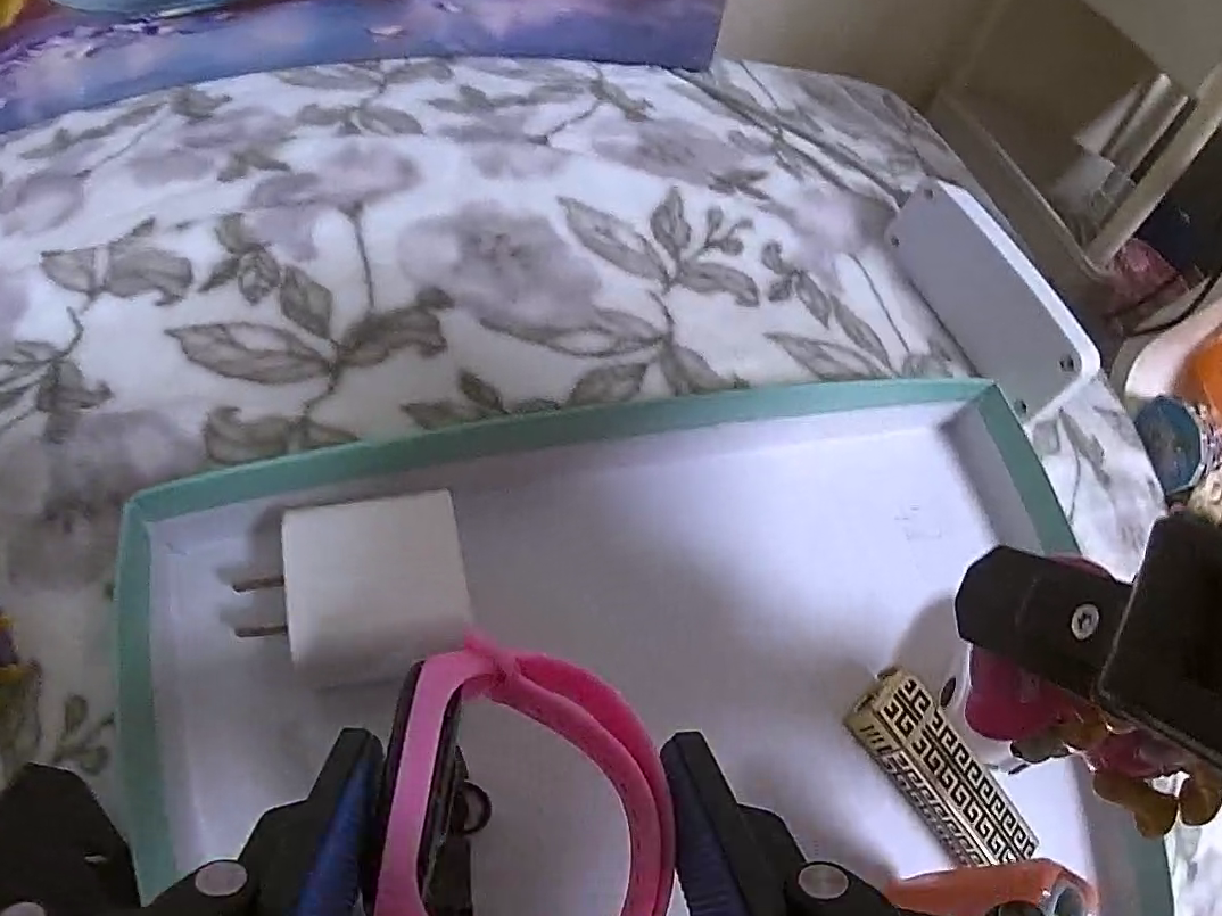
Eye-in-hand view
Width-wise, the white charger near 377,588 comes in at 41 mm.
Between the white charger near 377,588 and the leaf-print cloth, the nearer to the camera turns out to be the white charger.
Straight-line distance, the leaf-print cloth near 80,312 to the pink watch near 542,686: 218 mm.
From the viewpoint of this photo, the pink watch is 113 mm away.
